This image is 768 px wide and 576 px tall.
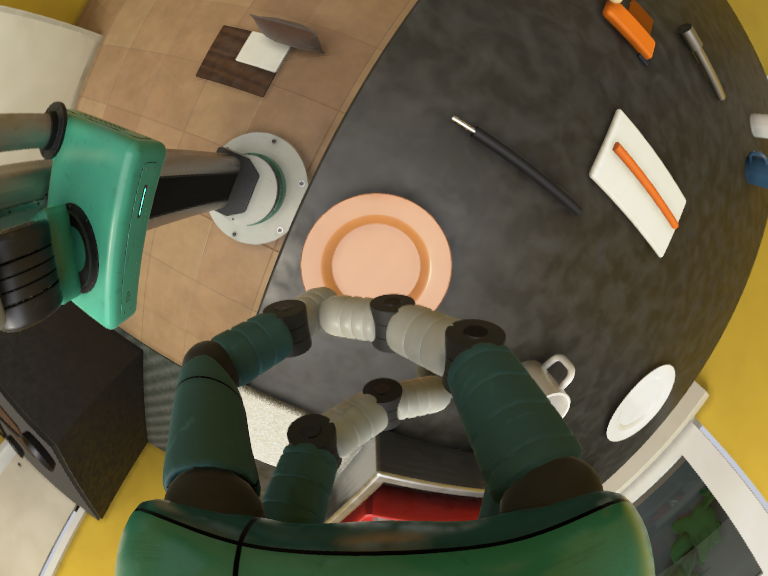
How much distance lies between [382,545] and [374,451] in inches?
17.70

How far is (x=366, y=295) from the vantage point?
37.2 centimetres

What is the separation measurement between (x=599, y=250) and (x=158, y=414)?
253.9 cm

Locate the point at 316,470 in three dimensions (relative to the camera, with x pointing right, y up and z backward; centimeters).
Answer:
(-2.1, -5.6, -7.8)

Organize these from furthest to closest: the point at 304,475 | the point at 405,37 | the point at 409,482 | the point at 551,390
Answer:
the point at 409,482 → the point at 551,390 → the point at 405,37 → the point at 304,475

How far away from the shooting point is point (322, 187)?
0.327m

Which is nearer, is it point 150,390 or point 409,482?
point 409,482

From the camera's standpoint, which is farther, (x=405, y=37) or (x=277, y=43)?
(x=277, y=43)

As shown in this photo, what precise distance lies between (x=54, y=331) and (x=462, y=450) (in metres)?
2.200

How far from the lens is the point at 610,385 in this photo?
0.472 metres

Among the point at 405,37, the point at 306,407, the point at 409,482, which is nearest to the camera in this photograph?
the point at 405,37

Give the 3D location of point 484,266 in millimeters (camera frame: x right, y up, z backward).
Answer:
(129, 28, -370)

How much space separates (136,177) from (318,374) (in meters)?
0.371

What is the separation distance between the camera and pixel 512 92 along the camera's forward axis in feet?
0.948

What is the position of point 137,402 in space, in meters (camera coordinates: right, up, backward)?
(-1.704, -0.791, -1.462)

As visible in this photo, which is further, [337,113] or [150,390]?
[150,390]

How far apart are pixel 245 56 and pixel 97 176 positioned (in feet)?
3.623

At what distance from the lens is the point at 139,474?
1.462m

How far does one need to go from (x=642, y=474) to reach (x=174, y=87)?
2625 mm

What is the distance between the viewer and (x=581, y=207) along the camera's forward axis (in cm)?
33.0

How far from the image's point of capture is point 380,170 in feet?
1.060

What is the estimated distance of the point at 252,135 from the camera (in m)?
1.029

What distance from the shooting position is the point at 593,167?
1.033ft
